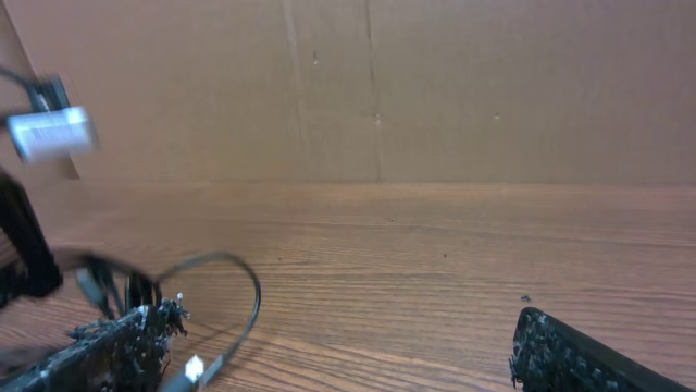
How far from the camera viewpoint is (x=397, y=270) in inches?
16.11

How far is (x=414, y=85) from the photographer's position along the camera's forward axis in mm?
567

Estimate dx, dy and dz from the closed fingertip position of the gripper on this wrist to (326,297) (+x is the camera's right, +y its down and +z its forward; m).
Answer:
(-0.020, 0.077, 0.289)

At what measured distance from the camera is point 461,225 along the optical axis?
48.0cm

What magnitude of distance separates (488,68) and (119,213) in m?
0.705

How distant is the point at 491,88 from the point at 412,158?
0.543 feet

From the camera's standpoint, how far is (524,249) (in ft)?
1.360

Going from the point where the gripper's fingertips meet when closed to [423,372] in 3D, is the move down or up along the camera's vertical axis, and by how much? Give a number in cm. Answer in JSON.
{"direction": "down", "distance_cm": 11.0}

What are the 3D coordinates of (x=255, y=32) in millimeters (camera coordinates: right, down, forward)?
(-157, -284, 615)

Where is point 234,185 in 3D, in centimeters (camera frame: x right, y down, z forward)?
(-23.1, -1.9, 73.8)

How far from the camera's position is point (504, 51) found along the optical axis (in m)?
0.508

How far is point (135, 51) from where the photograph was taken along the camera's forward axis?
71.1 centimetres

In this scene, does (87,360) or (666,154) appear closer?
(87,360)

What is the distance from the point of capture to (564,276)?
0.366 metres

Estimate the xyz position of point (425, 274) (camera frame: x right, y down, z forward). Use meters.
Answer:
(0.091, 0.090, 0.397)

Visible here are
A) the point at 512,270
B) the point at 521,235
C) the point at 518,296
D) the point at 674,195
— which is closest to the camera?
the point at 518,296

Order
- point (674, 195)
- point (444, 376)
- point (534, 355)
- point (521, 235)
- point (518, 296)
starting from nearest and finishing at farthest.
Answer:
point (534, 355) < point (444, 376) < point (518, 296) < point (521, 235) < point (674, 195)

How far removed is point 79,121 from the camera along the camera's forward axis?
23.0cm

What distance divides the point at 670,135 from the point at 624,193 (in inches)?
3.78

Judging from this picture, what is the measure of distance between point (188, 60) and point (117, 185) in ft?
1.238

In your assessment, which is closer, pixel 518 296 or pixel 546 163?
pixel 518 296

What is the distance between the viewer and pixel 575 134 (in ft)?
1.715

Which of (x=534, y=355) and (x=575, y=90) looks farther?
(x=575, y=90)

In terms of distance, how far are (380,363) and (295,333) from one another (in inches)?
3.51

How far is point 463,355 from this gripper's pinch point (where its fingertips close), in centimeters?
24.5

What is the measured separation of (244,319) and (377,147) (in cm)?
37.7

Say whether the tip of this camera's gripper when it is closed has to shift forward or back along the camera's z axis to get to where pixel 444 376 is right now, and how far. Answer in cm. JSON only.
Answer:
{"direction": "forward", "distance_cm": 18.6}
